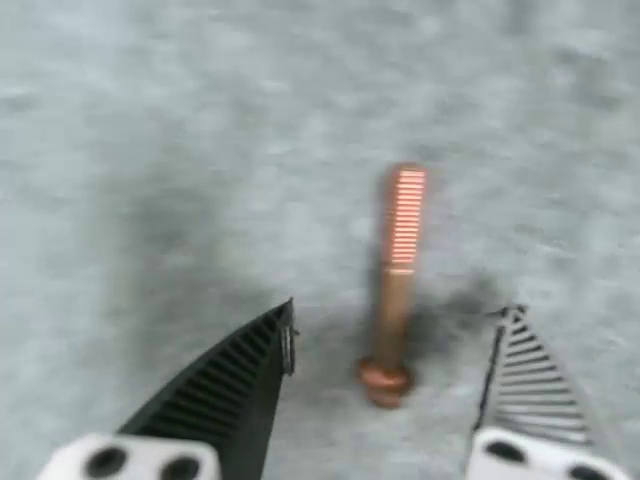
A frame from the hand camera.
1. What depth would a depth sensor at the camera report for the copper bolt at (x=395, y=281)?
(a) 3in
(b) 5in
b
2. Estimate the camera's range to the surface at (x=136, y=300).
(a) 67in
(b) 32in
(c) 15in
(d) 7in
d
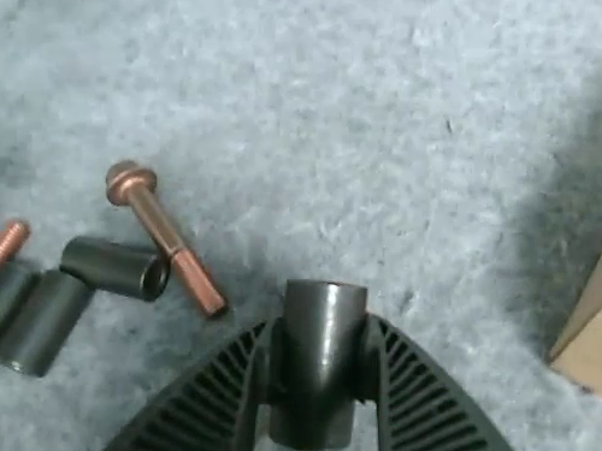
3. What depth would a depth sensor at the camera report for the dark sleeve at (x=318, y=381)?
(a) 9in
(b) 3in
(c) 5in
c
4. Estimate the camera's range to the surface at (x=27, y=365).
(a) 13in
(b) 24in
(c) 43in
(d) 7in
d
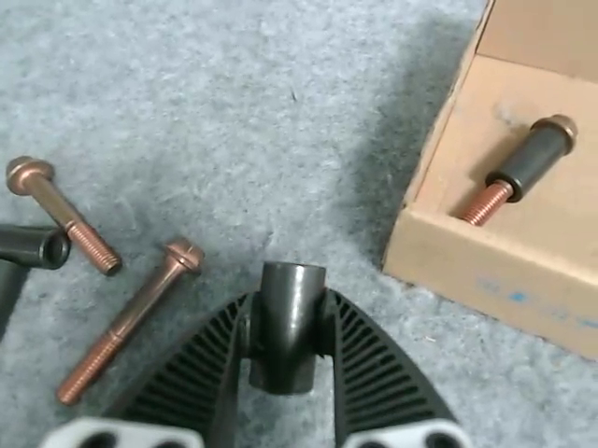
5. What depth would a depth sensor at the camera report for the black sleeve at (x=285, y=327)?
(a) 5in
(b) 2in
a
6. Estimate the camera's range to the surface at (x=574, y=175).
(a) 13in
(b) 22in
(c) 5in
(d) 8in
d
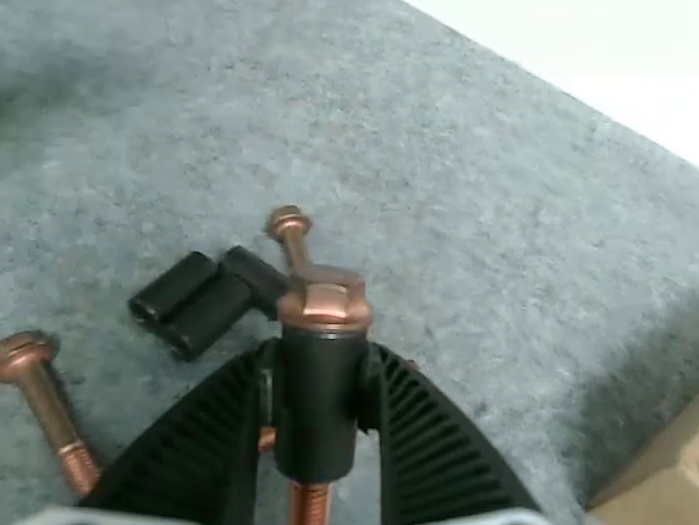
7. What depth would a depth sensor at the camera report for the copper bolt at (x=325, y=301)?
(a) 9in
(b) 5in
b
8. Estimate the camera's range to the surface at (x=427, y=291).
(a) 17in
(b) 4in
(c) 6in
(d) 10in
d
